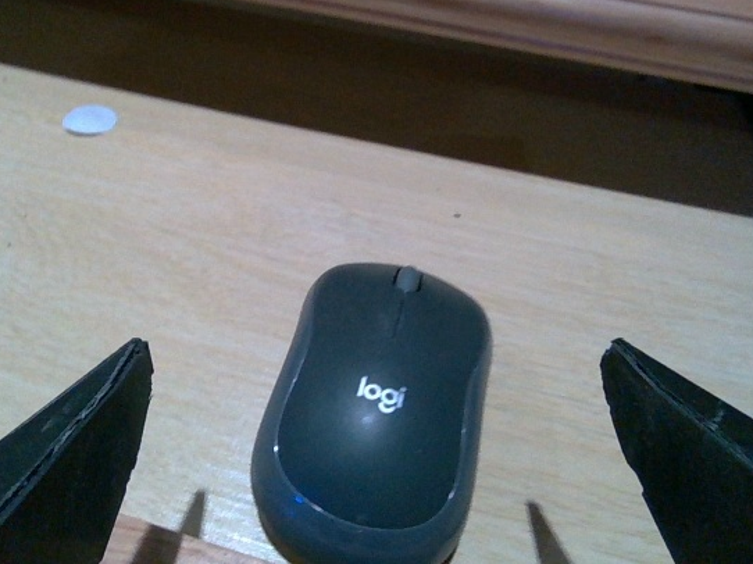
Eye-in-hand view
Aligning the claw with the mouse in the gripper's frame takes 0.4 centimetres to the right and 3.3 centimetres down.
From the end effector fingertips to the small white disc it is 21.7 centimetres.
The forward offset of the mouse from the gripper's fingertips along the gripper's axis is 1.8 centimetres.
